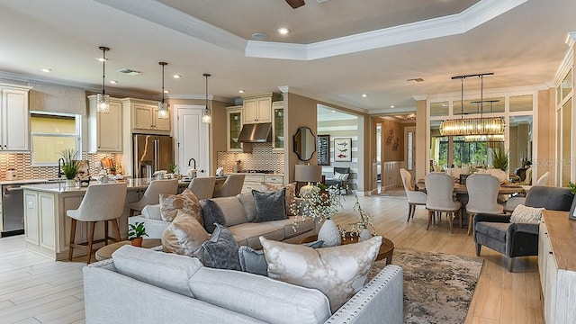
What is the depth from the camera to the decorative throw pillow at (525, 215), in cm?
391.6
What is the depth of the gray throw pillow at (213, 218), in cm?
368.0
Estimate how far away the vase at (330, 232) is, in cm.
280.5
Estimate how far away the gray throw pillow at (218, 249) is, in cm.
179.8
